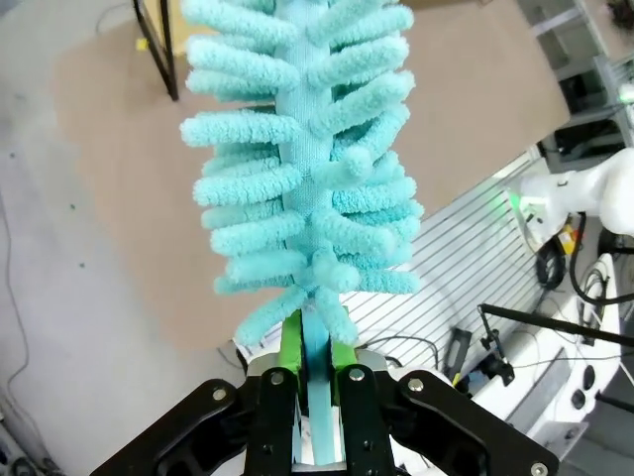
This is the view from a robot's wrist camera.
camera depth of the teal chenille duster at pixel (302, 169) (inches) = 4.2
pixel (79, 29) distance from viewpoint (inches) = 46.1
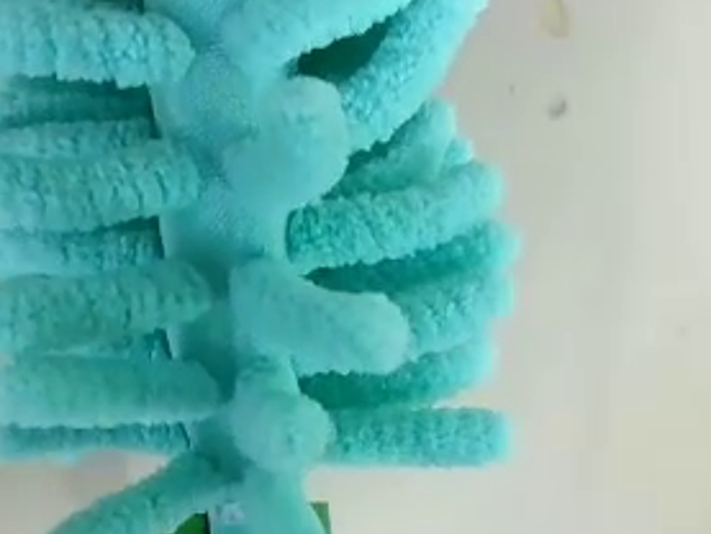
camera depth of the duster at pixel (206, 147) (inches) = 4.2
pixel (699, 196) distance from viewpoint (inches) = 9.6
